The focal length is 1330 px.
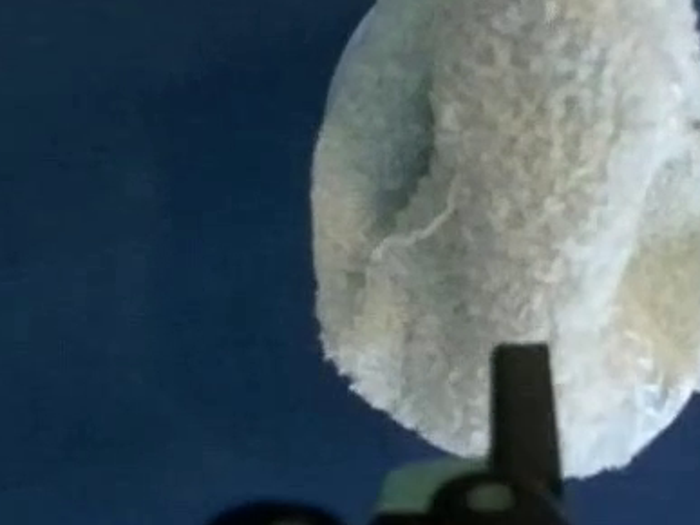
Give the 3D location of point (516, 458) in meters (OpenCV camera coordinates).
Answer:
(0.017, 0.020, 0.134)

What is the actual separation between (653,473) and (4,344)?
181 millimetres

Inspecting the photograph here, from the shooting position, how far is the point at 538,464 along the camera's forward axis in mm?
134

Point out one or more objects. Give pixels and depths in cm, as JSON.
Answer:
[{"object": "towel", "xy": [558, 91], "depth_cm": 19.9}]

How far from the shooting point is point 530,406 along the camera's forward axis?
145mm

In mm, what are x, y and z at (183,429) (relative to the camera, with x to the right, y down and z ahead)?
(-44, 46, 369)

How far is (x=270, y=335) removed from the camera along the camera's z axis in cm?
36.0

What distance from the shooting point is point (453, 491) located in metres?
0.126

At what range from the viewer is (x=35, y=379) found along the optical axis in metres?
0.365

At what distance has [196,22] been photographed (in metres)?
0.338

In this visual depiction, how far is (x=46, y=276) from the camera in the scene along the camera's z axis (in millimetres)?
358

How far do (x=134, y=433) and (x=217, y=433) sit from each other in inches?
0.87

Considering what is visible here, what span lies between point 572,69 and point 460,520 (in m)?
0.097

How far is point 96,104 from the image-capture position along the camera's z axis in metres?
0.344
